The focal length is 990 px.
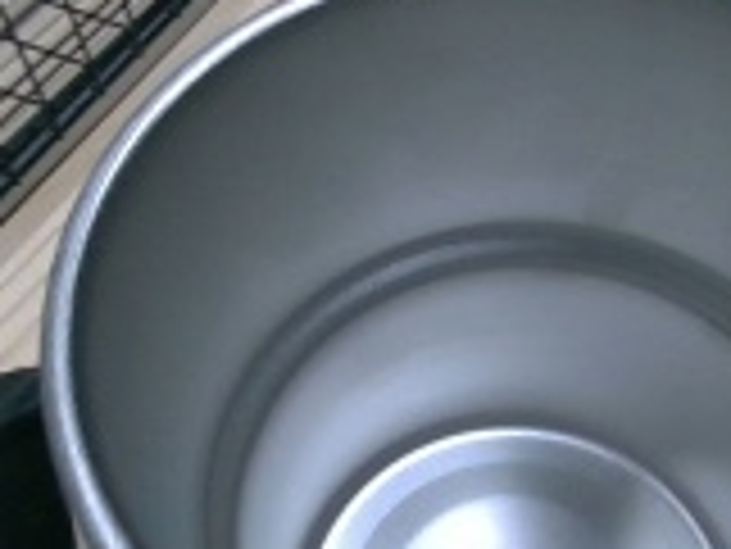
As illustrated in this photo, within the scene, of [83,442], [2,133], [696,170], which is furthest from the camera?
[2,133]

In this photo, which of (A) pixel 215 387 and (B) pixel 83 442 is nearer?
(B) pixel 83 442

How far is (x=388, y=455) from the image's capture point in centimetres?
13.0

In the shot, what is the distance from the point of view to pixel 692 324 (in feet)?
0.38

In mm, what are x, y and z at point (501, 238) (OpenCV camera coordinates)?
(16, -4, 117)

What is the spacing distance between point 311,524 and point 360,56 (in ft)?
0.20

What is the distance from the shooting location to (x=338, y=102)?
10.1 cm

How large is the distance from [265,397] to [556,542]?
1.91 inches

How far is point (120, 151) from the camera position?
0.07m

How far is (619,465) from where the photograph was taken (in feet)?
0.42

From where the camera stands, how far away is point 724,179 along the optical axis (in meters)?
0.10

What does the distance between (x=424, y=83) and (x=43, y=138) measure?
0.12 metres

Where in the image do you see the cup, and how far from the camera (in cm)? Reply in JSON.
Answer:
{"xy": [583, 406], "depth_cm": 12.7}

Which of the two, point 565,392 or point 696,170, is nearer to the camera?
point 696,170

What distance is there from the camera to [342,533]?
0.421ft

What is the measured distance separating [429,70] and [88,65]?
0.12m

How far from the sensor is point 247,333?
99 mm

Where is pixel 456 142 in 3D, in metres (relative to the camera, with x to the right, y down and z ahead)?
(0.010, -0.014, 0.109)
